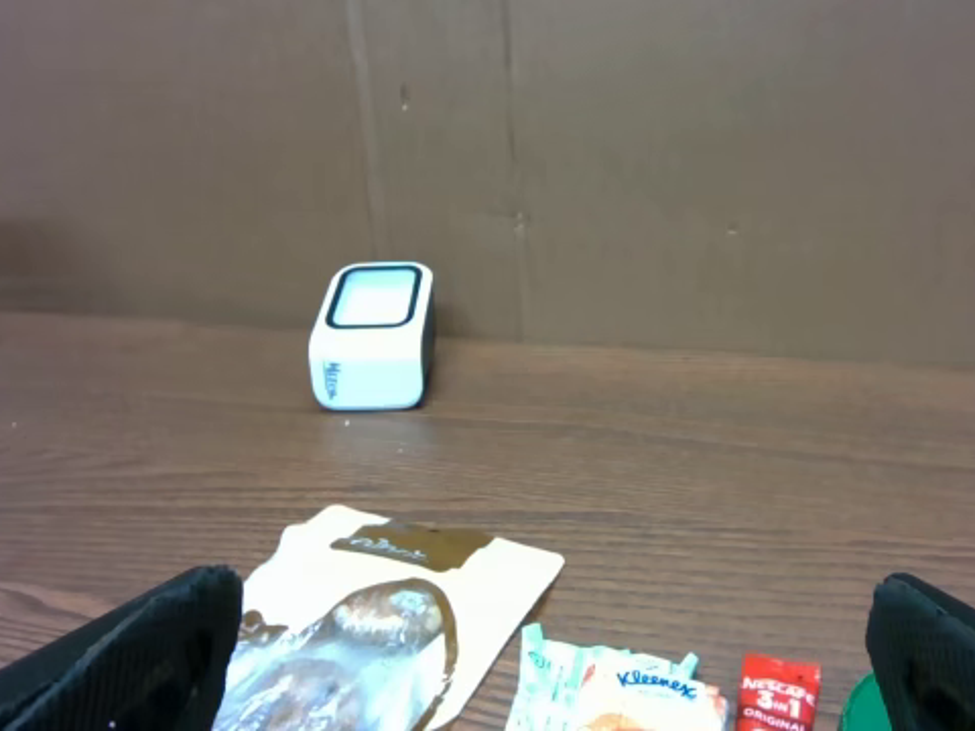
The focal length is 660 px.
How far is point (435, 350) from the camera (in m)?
0.64
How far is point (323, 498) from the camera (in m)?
0.42
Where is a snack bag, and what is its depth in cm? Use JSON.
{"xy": [388, 602], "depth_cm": 34.2}
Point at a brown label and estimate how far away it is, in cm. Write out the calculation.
Position in the image: (433, 549)
Opposite edges: (340, 538), (472, 553)
Span in the image = √((472 - 340)² + (553 - 538)²) = 133 px
Actual span ≈ 8.0 cm
Depth = focal length × actual span / span in the image = 660 × 8.0 / 133 = 39.7 cm
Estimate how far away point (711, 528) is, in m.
0.39
